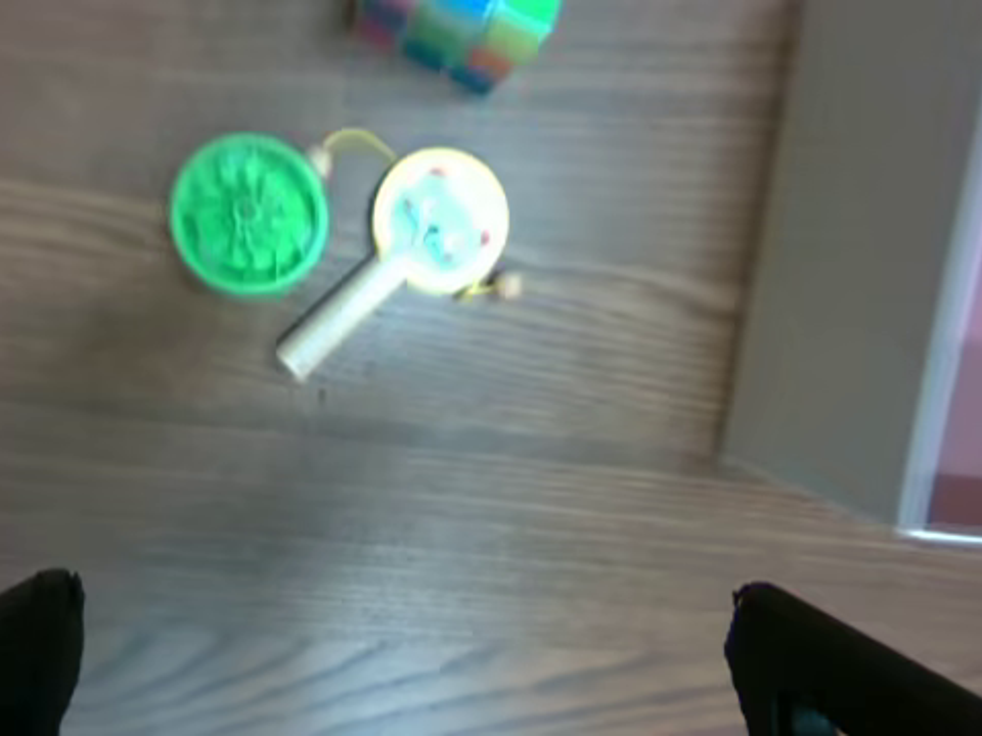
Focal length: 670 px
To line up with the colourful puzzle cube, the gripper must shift right.
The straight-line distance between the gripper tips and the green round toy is 16.1 centimeters.
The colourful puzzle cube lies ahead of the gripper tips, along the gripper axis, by 15.9 centimeters.
